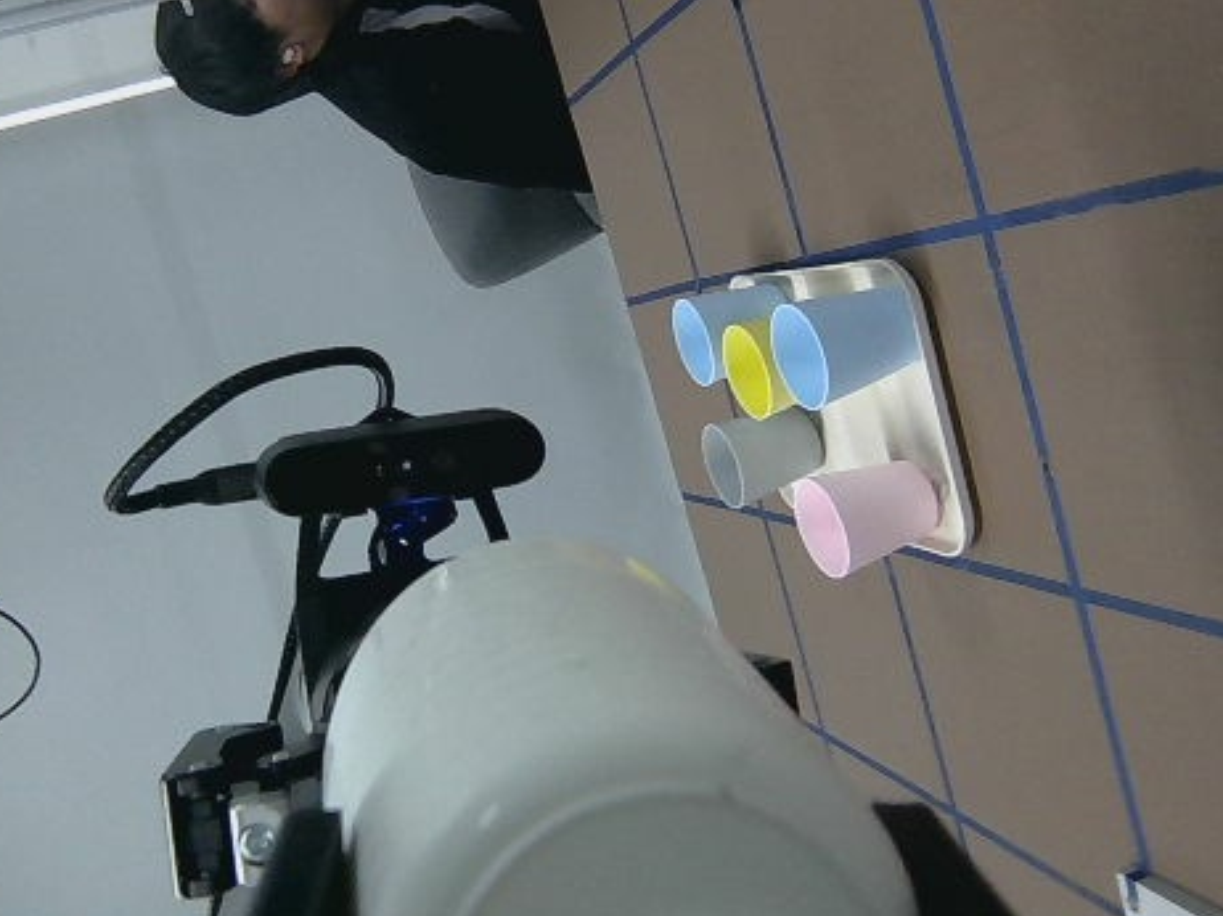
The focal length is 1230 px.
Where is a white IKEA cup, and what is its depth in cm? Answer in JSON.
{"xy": [755, 459], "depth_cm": 103.0}
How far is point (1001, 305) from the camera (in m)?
0.755
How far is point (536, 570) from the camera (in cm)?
17.3
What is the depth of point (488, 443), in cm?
38.0
